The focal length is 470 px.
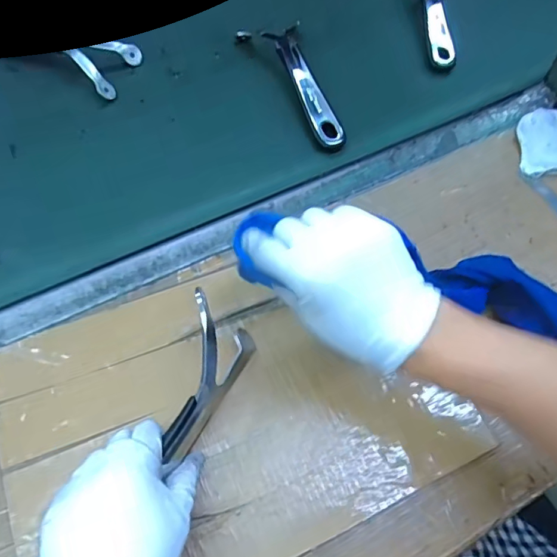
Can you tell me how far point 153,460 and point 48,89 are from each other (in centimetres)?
46.2

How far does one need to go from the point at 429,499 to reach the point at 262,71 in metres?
0.487

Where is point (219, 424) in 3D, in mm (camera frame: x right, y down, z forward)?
(-48, 118, 384)

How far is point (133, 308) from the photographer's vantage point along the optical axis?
0.426 metres

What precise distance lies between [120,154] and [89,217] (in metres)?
0.084

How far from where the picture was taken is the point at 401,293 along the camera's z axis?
0.301 metres

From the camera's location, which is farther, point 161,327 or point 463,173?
point 463,173

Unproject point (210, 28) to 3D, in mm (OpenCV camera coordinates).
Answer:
(-96, -354, 670)

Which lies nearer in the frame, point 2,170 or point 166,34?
point 2,170

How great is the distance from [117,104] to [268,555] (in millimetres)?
494

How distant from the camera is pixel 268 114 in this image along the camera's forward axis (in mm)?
546

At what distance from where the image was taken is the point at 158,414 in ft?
1.294

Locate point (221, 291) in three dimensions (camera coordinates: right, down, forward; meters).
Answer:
(-0.053, 0.013, 0.442)

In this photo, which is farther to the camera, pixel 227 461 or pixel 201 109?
pixel 201 109

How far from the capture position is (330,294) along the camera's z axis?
293 millimetres

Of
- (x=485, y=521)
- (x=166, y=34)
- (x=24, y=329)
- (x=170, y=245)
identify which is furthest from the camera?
(x=166, y=34)

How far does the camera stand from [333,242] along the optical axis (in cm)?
30.5

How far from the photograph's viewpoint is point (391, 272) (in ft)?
0.992

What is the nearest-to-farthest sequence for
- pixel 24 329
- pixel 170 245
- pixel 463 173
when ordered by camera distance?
pixel 24 329 < pixel 170 245 < pixel 463 173

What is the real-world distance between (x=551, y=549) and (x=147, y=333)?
1.381 feet

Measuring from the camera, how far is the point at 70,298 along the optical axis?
0.432 meters

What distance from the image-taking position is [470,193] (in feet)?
1.697

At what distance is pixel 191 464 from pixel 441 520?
195 mm
